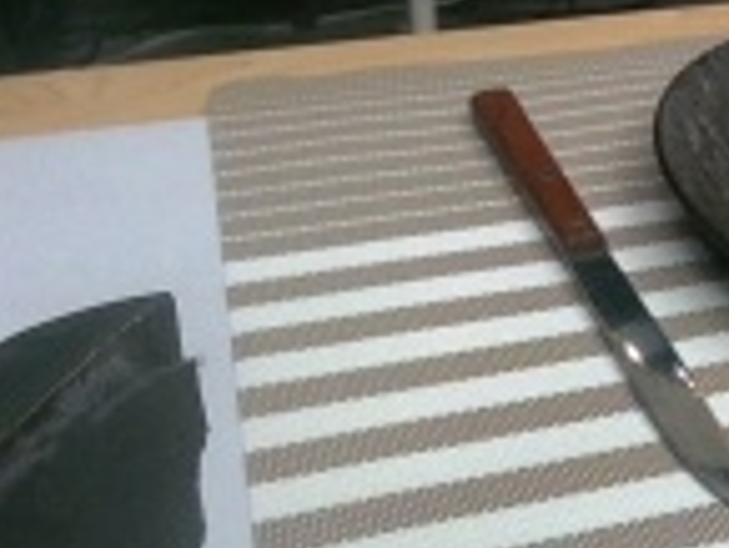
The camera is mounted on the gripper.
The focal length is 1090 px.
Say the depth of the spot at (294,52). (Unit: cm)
Approximately 49.7 cm.

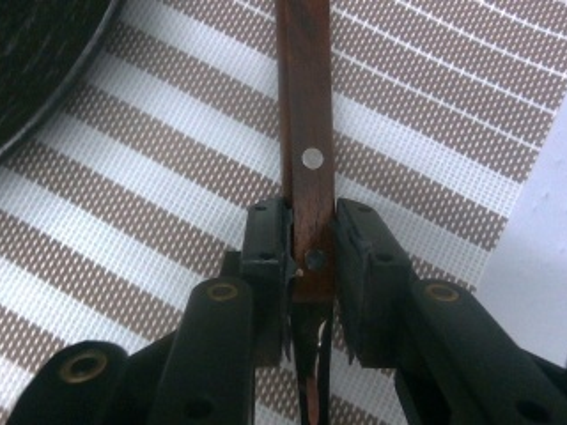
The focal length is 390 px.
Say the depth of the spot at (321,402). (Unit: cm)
Approximately 9.1 cm.

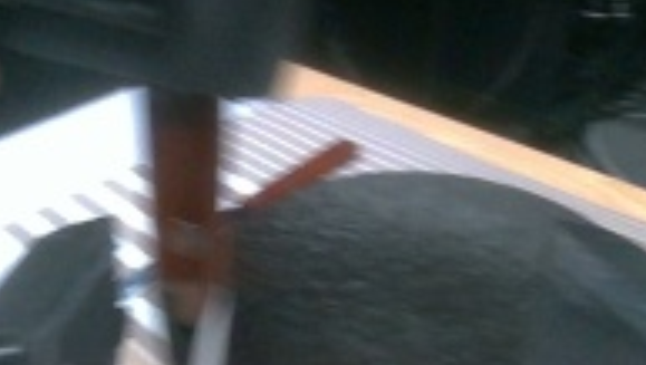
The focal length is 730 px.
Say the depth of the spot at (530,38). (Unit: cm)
Approximately 156.8 cm.

